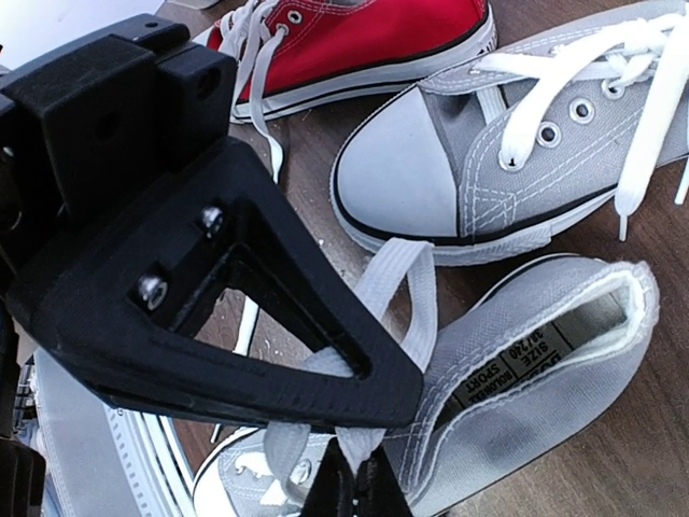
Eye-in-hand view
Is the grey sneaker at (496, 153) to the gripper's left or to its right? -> right
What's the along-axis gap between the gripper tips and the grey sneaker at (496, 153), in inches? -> 2.2
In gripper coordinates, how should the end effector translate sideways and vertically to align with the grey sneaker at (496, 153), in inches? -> right: 1.9, up: 2.9
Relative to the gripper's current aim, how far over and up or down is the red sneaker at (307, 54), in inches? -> left: 1.0, up: 4.6
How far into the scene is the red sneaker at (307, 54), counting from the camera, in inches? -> 7.3
